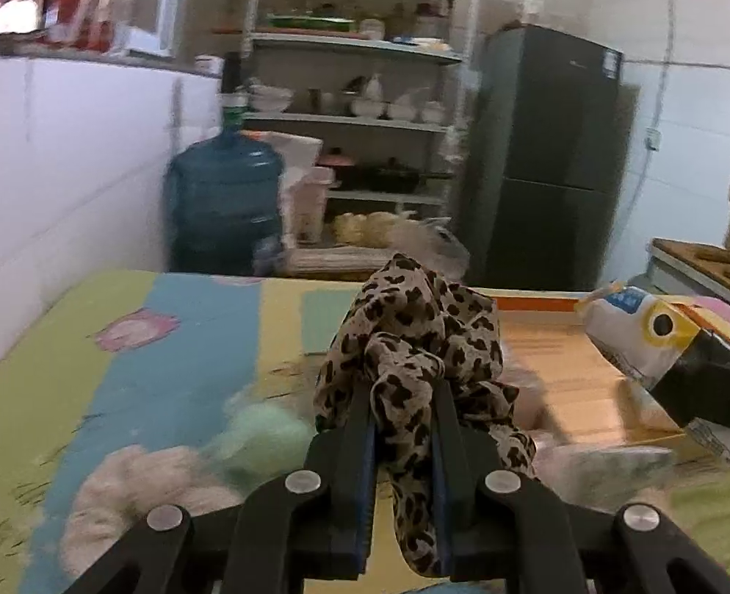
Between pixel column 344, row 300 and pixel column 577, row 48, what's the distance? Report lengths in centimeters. 195.1 centimeters
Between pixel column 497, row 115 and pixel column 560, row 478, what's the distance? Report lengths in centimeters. 202.0 centimeters
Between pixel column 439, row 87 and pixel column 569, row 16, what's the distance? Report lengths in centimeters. 98.6 centimeters
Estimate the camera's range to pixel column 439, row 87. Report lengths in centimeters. 210.2 centimeters
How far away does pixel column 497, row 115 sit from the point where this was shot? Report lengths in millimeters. 1918 millimeters
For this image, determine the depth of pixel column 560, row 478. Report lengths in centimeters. 20.4 centimeters
